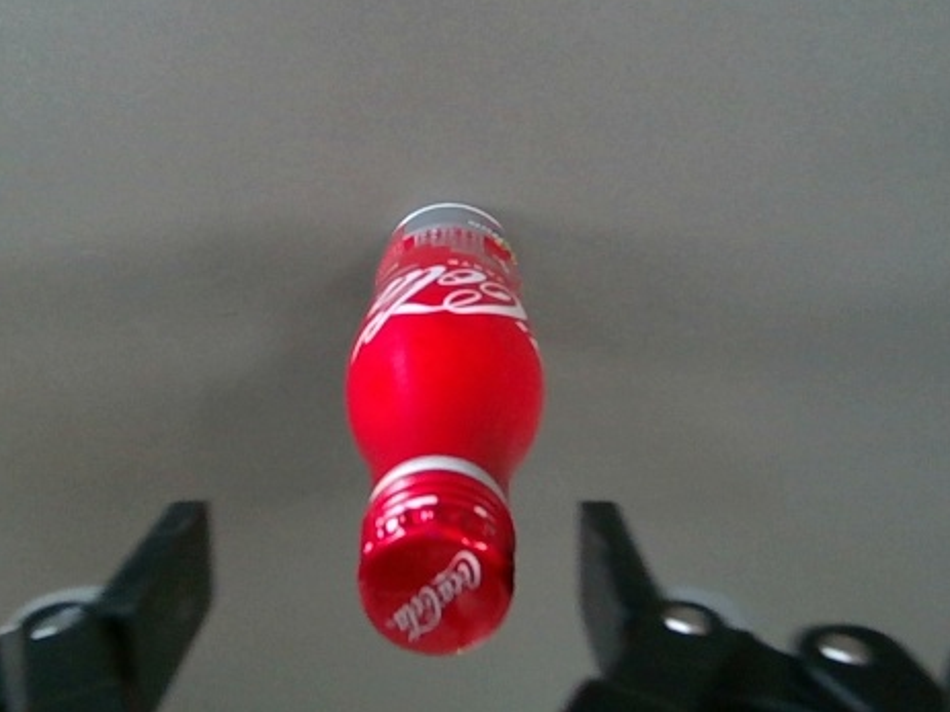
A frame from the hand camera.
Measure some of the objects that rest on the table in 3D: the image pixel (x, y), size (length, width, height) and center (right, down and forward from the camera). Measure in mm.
1. red Coca-Cola bottle: [446, 392]; [39, 36, 185]; [-8, -9, 209] mm

